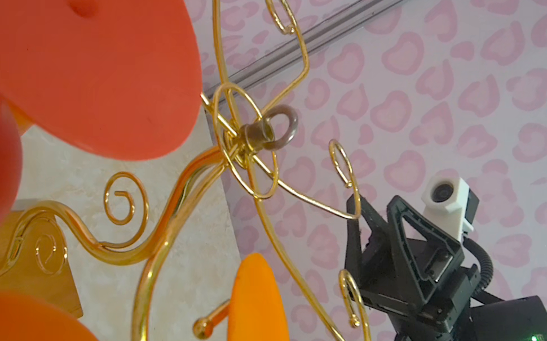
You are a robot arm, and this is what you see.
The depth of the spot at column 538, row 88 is 0.666 m.
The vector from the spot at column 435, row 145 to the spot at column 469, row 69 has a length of 0.128 m.
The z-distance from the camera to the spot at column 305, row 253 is 0.793 m.
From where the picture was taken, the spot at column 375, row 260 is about 0.348 m away.
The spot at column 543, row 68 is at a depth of 0.666 m.
